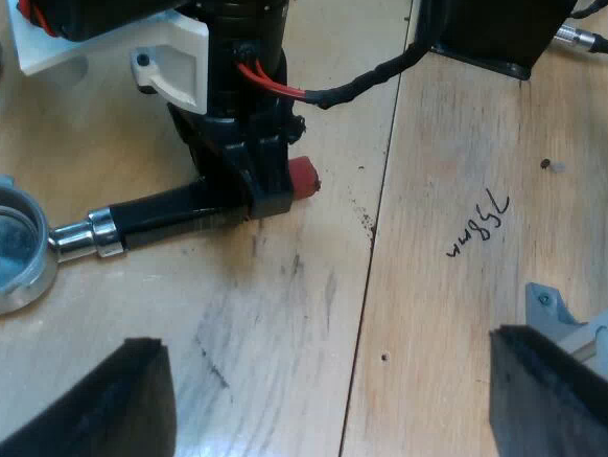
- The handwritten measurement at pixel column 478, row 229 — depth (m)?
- Approx. 0.41 meters.
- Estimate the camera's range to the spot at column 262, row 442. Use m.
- Approx. 0.32 meters.
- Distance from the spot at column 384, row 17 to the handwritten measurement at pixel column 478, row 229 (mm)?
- Approx. 192 millimeters.
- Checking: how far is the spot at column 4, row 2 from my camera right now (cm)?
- Approx. 43 centimeters.
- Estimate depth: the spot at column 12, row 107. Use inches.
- Approx. 15 inches.
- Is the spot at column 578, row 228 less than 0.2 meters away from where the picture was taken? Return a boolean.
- False
